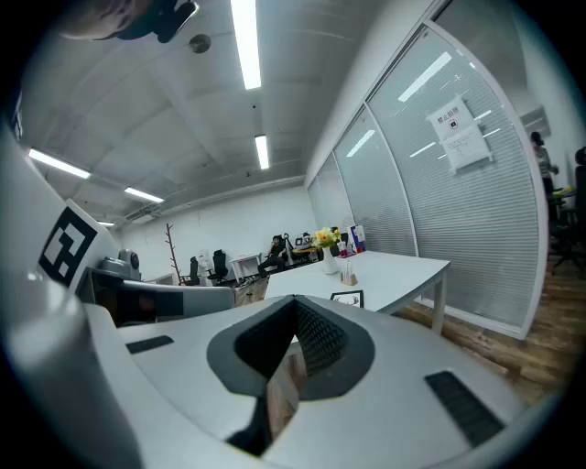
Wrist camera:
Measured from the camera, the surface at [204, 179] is 4054 millimetres away.
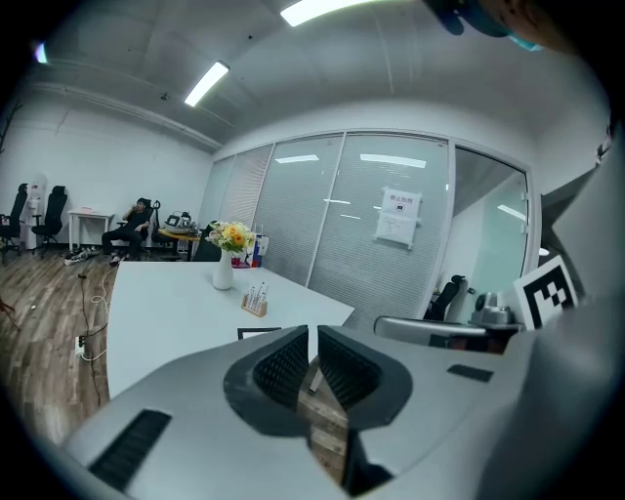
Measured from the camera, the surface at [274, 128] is 2023 millimetres away.
